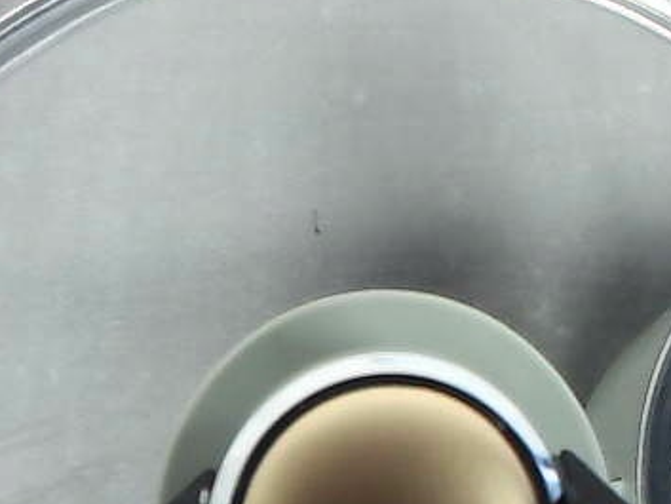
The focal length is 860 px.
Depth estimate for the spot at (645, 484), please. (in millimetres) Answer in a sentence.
The spot at (645, 484) lies at roughly 280mm from the camera.

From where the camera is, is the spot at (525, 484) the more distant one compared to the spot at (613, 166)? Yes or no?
No

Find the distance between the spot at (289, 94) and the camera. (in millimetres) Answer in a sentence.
The camera is separated from the spot at (289, 94) by 519mm.

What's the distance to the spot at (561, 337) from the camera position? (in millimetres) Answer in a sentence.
Seen from the camera, the spot at (561, 337) lies at a depth of 441mm.

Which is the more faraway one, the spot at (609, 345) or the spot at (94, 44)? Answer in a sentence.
Of the spot at (609, 345) and the spot at (94, 44), the camera is farther from the spot at (94, 44).

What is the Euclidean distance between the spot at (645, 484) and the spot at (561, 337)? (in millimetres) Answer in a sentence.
Taking depth into account, the spot at (645, 484) and the spot at (561, 337) are 165mm apart.

